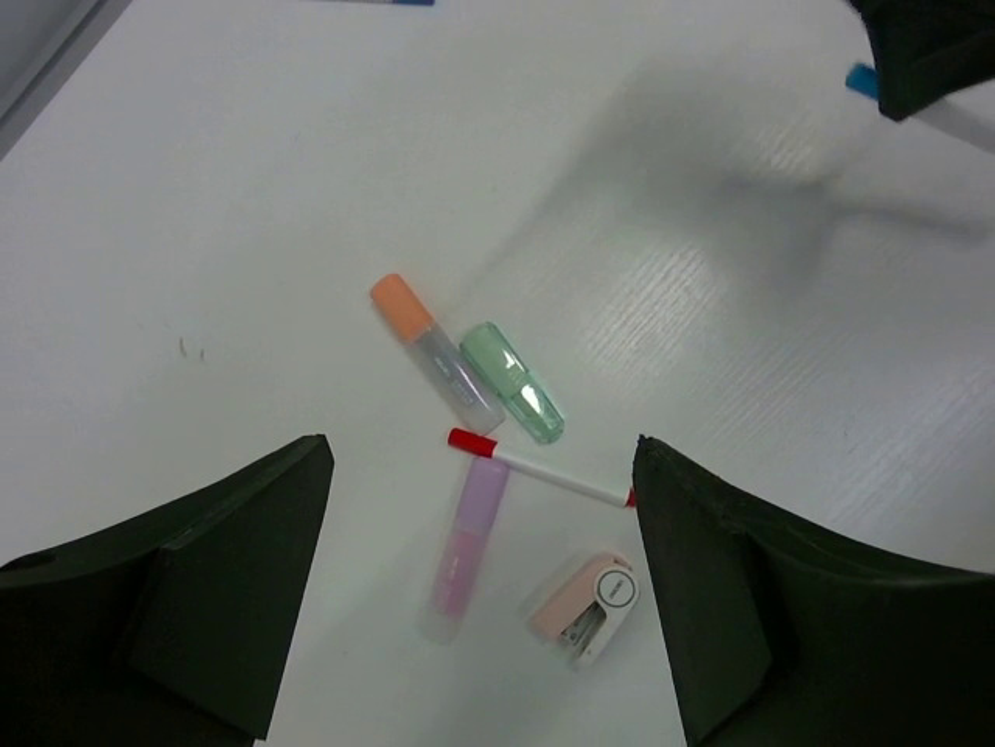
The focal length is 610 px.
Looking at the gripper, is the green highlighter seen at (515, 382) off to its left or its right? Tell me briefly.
From what I can see, right.
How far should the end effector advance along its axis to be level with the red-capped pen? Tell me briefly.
Roughly 11.8 cm.
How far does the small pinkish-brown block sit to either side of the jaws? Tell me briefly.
Just about 5.7 cm to the right.
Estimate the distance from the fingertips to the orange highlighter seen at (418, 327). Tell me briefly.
24.3 cm.
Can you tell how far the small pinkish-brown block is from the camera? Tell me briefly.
Around 34.9 cm.
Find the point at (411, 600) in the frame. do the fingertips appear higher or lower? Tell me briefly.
In the frame, the fingertips appear higher than the point at (411, 600).
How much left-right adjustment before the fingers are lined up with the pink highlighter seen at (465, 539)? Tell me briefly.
About 1.6 cm to the left.
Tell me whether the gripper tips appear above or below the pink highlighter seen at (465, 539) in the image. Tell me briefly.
In the image, the gripper tips are above the pink highlighter seen at (465, 539).
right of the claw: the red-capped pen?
Yes
